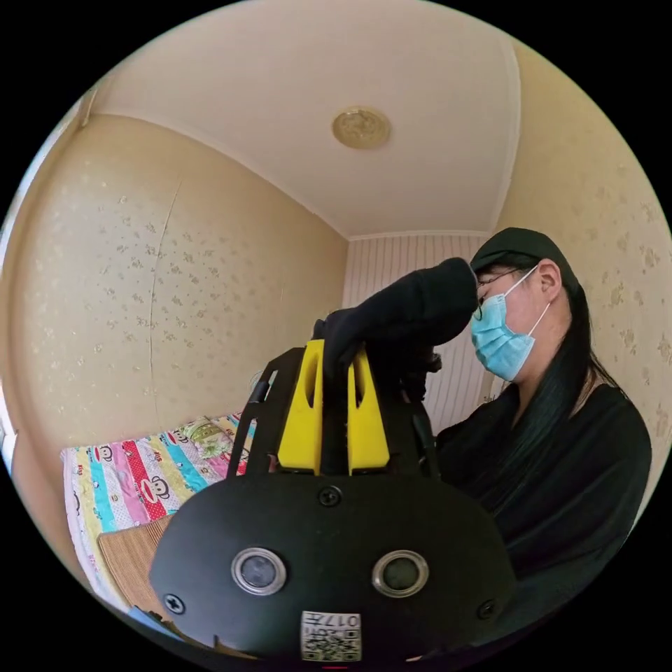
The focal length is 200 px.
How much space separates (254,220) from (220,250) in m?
0.549

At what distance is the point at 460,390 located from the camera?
8.633 ft

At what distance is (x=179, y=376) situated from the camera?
1.410 metres

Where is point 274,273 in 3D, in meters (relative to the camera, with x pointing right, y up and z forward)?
(-0.778, 0.841, 2.171)

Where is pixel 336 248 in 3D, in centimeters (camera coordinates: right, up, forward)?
(-5.7, 163.4, 314.2)

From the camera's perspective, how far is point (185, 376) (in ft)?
4.786

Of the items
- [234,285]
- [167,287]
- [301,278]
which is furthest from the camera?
[301,278]

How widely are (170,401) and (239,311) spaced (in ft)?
3.657

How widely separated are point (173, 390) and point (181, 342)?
0.437m

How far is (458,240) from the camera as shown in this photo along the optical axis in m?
2.646

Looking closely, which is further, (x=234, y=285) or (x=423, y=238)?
(x=423, y=238)

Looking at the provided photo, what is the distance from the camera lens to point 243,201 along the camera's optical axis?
161.0 centimetres

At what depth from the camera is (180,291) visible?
4.375 feet

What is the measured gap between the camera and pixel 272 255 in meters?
2.103

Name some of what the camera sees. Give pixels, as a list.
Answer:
- woven mat (133, 554)
- black pants (406, 311)
- bright striped cartoon sheet (133, 483)

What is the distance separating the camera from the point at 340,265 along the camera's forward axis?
10.925 ft

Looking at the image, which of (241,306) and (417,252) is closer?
(241,306)

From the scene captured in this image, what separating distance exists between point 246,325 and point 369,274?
227.3cm
